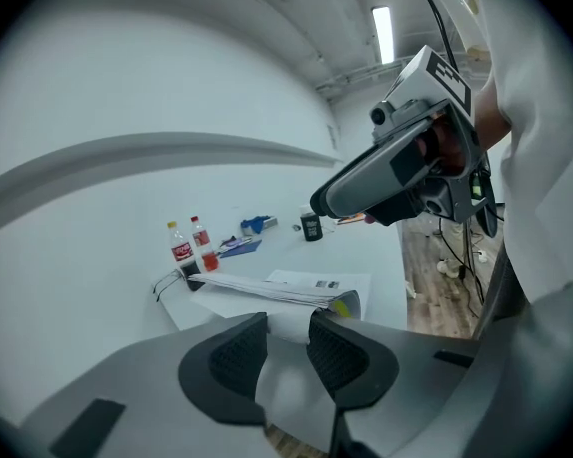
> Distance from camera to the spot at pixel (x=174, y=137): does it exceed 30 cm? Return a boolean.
true
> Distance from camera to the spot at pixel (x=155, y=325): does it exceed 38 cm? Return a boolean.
true
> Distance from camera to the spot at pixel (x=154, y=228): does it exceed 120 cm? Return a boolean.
false
